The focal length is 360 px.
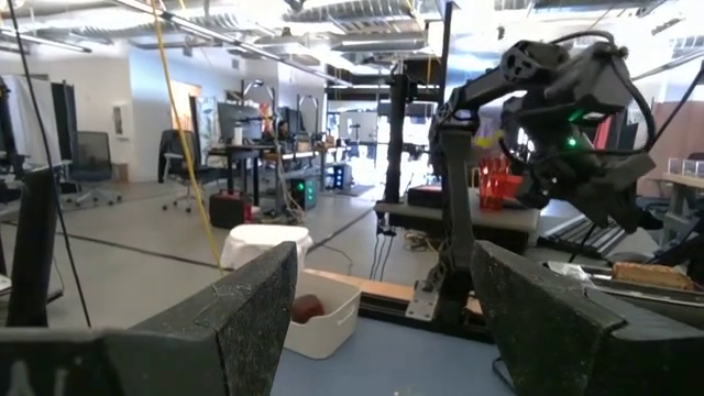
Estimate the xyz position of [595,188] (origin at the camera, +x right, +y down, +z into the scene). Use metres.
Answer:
(0.282, -0.015, 0.413)

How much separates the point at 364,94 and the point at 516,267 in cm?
548.1

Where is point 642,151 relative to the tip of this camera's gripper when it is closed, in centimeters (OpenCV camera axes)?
(31.0, -7.5, 28.1)

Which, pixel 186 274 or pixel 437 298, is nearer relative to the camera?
pixel 437 298

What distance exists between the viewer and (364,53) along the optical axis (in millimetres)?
5293

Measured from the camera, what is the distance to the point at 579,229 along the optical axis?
1.091 m

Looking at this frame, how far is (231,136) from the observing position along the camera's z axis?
4.168m

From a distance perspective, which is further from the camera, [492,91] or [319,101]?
[319,101]

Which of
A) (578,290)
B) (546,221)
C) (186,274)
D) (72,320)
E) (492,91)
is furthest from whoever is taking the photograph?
(186,274)

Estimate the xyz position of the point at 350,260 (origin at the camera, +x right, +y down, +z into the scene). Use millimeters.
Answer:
(-42, 546, 3309)

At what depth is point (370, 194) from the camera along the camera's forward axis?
5.698 metres

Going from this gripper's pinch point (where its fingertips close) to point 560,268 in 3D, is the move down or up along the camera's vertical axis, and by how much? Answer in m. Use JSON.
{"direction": "down", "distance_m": 0.081}

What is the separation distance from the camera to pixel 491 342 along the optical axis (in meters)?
0.635

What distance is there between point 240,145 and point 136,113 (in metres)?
2.510

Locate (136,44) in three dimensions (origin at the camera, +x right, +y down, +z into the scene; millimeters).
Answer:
(-3270, -2352, 5288)

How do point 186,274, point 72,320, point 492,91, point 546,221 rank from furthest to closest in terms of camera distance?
point 186,274 > point 72,320 > point 546,221 > point 492,91

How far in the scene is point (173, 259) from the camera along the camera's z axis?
311.4cm

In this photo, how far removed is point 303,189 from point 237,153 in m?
1.071

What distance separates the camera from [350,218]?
4666mm

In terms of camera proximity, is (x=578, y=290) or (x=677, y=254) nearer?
(x=578, y=290)

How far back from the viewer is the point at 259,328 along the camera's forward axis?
76 millimetres

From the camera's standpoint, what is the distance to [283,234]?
202.5cm

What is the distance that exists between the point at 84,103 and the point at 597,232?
6.574 meters

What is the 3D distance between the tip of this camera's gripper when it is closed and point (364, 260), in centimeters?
325.8

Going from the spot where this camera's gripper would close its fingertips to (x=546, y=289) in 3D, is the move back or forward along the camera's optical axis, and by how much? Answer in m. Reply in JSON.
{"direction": "back", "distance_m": 0.036}

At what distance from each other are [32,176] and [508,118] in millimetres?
2044

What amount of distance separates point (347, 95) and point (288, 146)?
4.267ft
